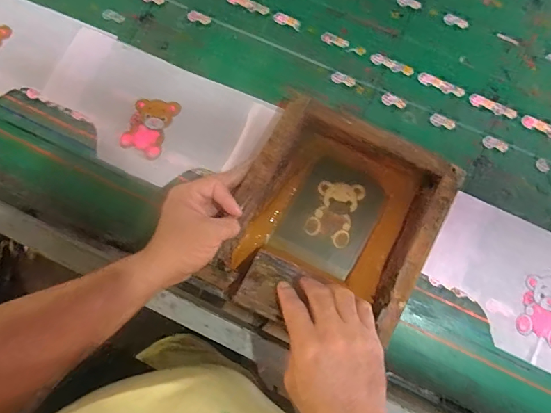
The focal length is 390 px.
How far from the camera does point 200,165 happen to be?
20.95 inches

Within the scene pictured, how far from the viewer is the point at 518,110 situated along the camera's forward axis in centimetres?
53.7

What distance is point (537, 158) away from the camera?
0.52 m

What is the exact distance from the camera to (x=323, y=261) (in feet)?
1.64

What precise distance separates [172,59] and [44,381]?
0.42m

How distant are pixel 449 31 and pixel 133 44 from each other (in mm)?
462

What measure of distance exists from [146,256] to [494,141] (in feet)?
1.55

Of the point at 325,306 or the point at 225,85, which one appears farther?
the point at 225,85

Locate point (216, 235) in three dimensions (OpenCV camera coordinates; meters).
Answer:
(-0.066, 0.032, 0.438)

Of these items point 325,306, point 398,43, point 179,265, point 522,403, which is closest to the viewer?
point 325,306

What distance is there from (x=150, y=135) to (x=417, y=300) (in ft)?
1.37

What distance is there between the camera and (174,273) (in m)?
0.43

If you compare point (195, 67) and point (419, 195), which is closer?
point (419, 195)

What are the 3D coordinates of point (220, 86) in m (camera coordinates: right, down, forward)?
(-0.075, -0.166, 0.533)

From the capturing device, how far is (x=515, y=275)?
49.4cm

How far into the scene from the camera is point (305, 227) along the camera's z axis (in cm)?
50.8

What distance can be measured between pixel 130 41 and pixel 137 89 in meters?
0.08

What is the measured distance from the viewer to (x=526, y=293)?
49.0cm

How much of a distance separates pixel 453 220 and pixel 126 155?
17.54 inches

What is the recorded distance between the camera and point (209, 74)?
55.5cm

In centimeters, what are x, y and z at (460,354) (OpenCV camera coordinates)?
(23.0, 18.3, 48.0)

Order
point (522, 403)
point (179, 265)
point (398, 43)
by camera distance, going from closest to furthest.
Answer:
point (179, 265)
point (522, 403)
point (398, 43)

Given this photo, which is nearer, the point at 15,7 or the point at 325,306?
the point at 325,306
